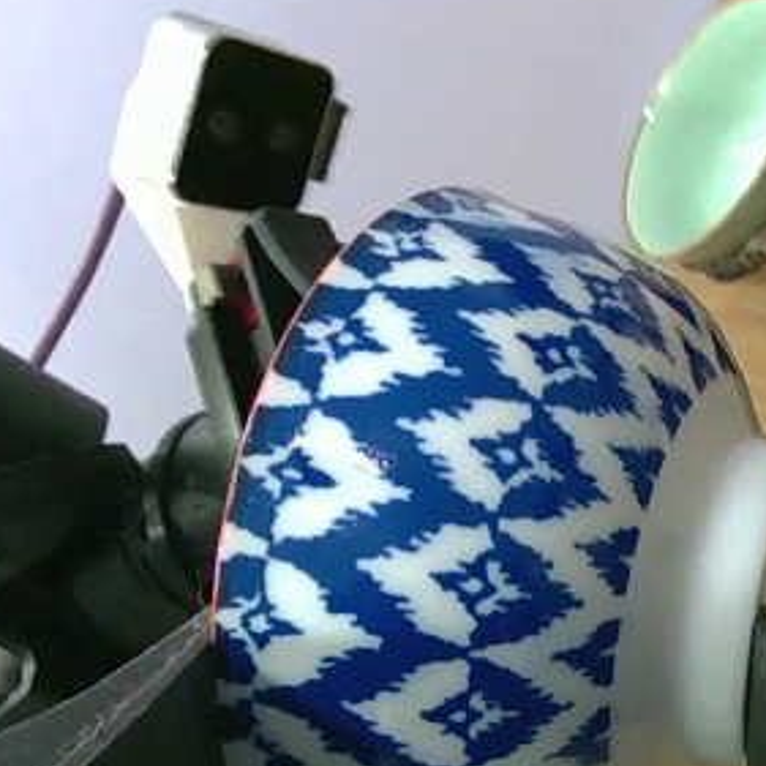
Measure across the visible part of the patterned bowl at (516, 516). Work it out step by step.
True span ≈ 6.5 cm
Edges: (234, 488), (746, 668)
Span in pixels = √((746 - 234)² + (668 - 488)²) = 543 px
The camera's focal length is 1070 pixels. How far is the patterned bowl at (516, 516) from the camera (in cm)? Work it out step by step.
Distance = focal length × true span / span in pixels = 1070 × 6.5 / 543 = 12.8 cm
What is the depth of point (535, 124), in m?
0.754
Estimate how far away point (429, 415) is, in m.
0.119
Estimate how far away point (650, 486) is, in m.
0.126
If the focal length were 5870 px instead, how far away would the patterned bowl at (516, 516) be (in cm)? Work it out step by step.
Distance = focal length × true span / span in pixels = 5870 × 6.5 / 543 = 70.3 cm
